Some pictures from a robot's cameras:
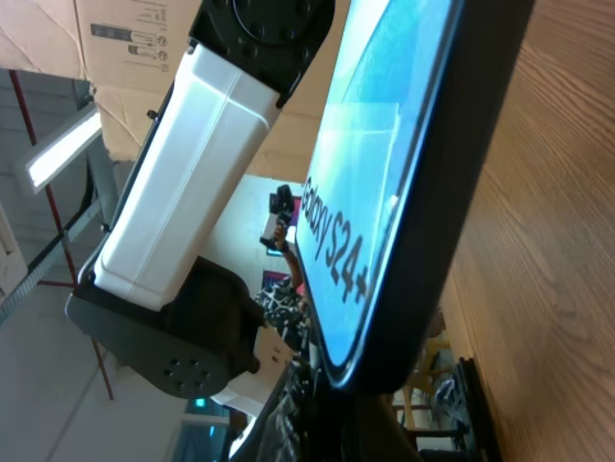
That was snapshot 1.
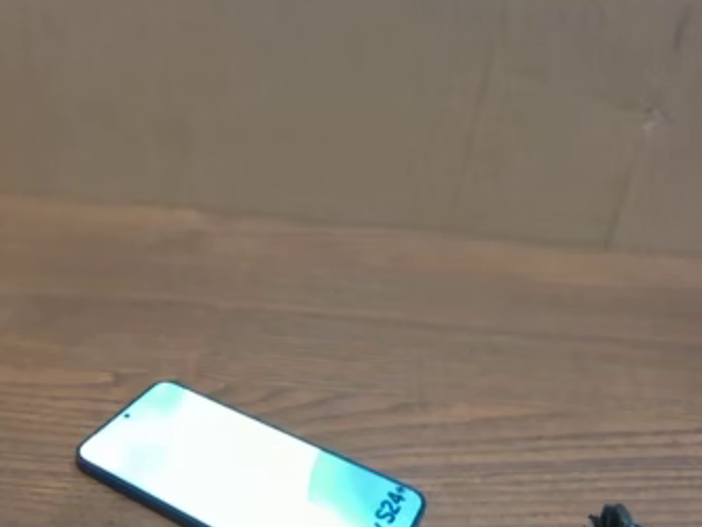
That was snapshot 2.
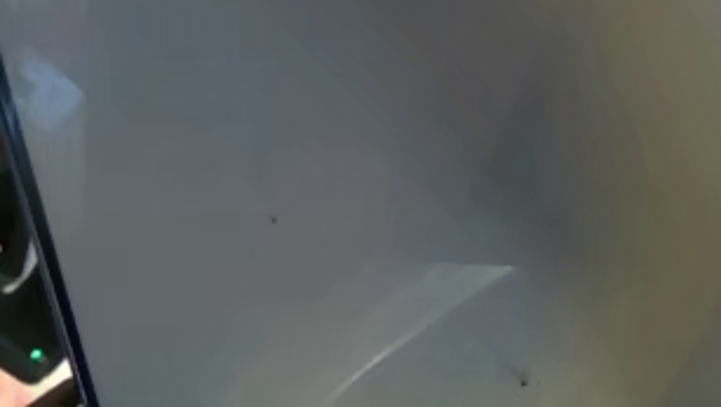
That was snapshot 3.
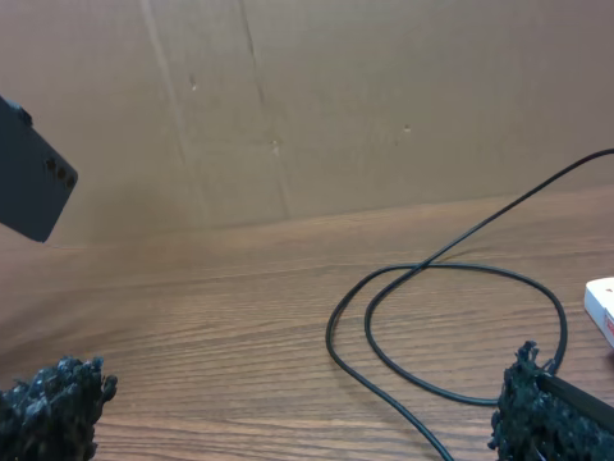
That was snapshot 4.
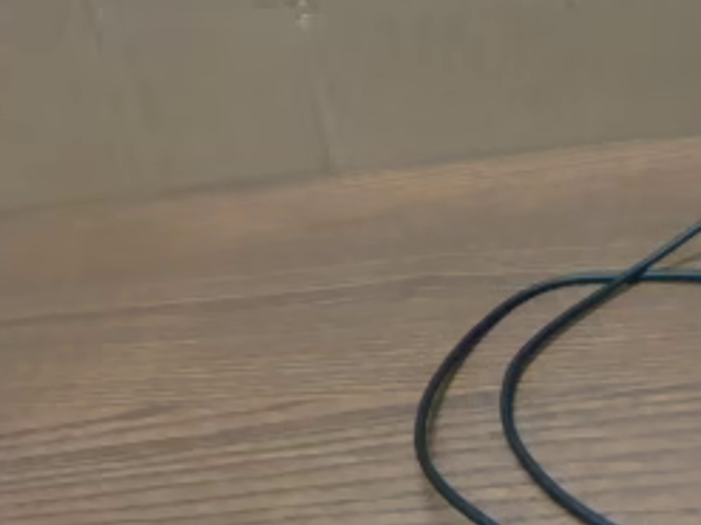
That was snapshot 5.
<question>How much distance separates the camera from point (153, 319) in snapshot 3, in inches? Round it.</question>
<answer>Seen from the camera, point (153, 319) in snapshot 3 lies at a depth of 3 inches.</answer>
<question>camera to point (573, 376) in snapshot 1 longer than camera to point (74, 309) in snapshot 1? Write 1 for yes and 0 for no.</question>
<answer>1</answer>
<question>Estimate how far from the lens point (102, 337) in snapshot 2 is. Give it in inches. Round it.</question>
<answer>Point (102, 337) in snapshot 2 lies at roughly 16 inches from the camera.</answer>
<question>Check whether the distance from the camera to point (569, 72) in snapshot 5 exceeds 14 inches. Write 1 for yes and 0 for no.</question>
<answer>1</answer>
